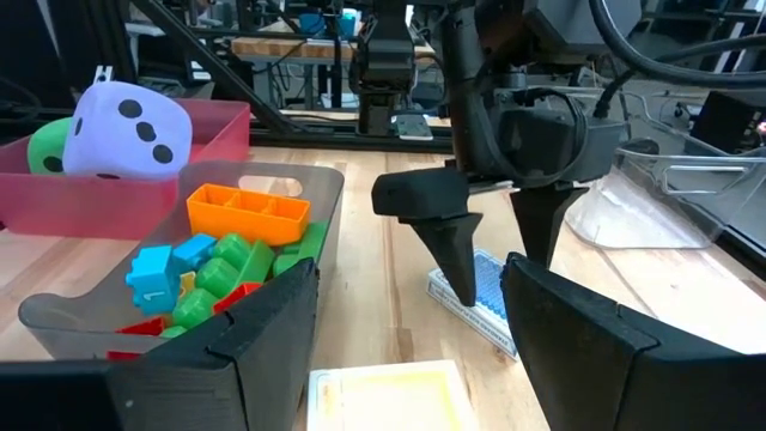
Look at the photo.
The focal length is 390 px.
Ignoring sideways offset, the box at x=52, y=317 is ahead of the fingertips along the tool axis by 0.069 m.
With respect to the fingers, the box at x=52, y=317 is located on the left.
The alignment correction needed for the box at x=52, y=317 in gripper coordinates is 0.176 m to the left and 0.062 m down.
